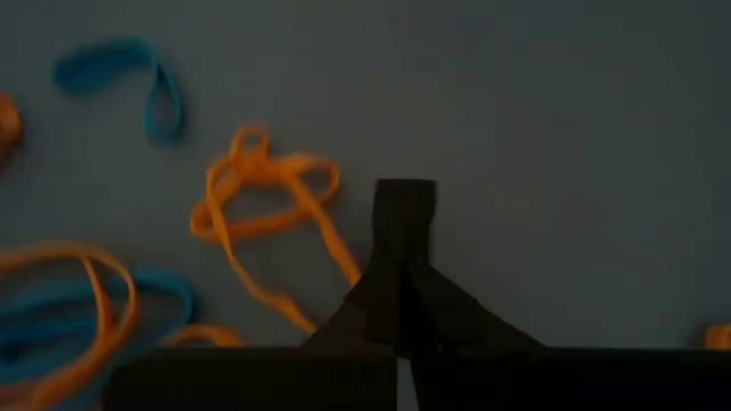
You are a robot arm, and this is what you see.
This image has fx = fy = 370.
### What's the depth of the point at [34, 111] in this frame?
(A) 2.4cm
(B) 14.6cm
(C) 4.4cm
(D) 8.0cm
(B)

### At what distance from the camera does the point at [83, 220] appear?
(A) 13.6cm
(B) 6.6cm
(A)

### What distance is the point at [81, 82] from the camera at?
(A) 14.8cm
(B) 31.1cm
(A)

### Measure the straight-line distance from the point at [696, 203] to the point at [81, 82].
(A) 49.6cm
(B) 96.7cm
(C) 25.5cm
(C)

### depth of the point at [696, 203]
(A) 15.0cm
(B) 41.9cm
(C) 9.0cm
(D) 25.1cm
(A)

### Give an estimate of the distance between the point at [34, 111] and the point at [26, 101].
0.6cm.

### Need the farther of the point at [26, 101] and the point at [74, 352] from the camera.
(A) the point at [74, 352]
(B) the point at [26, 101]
(B)

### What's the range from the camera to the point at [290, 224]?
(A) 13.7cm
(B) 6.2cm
(A)

